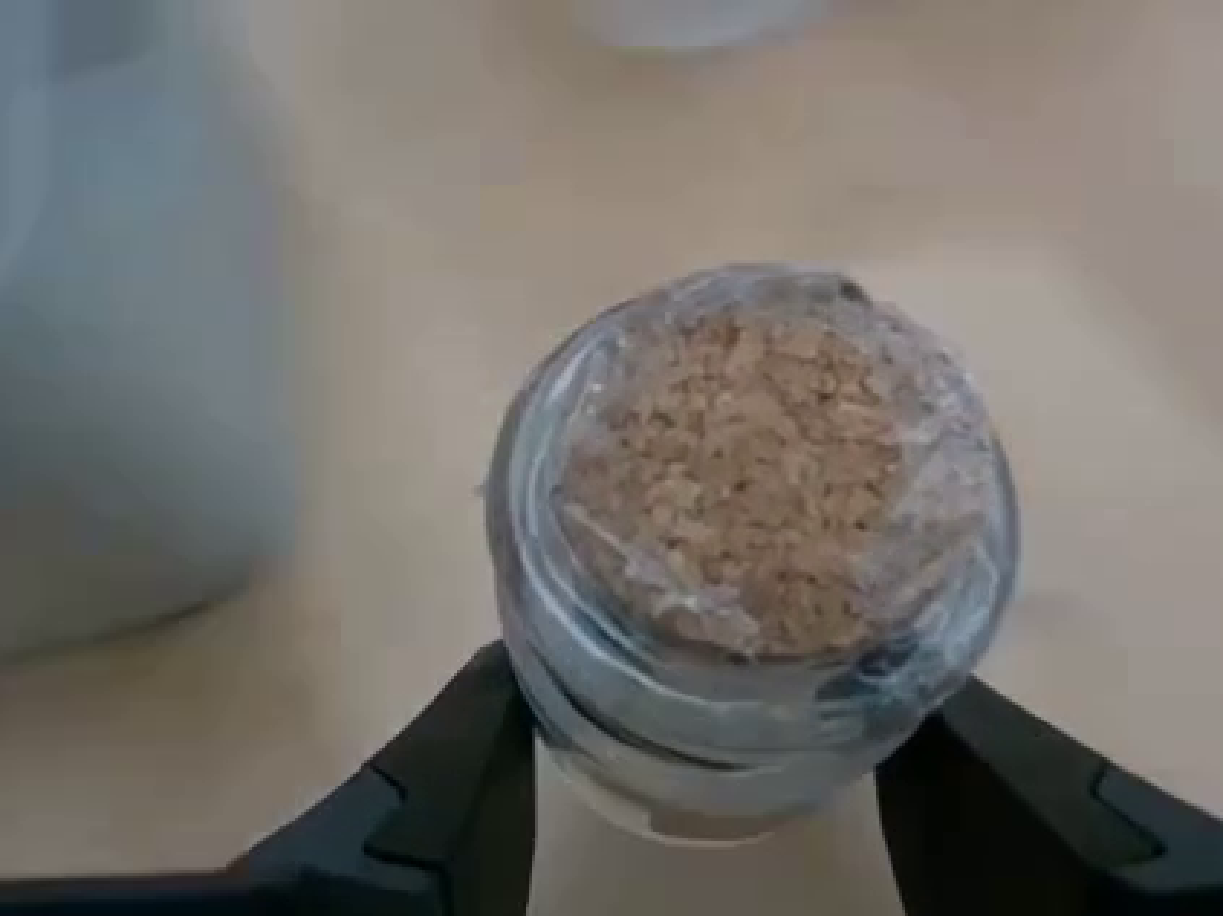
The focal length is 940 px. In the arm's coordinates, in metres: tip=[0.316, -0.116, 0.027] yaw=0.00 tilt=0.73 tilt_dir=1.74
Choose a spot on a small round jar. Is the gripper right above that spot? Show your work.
Small round jar: at (750, 550)
Where the gripper would land: (717, 682)
Error right in the picture ≈ 0.005 m
Error up in the picture ≈ 0.000 m
Picture right, in the arm's axes = (cos(yaw), sin(yaw)) = (cos(0.00), sin(0.00)) = (1.000, 0.000)
Picture up, in the arm's axes = (-sin(yaw), cos(yaw)) = (0.000, 1.000)
Move = error right × picture right + error up × picture up = 0.005 × (1.000, 0.000) + 0.000 × (0.000, 1.000) = (0.005, 0.000) m
New position = tip + move = (0.316, -0.116) + (0.005, 0.000) = (0.321, -0.116) m
Length of the move = √(0.005² + 0.000²) = 0.005 m
Lined up (within 0.02 m)? 0.005 < 0.02, so yes
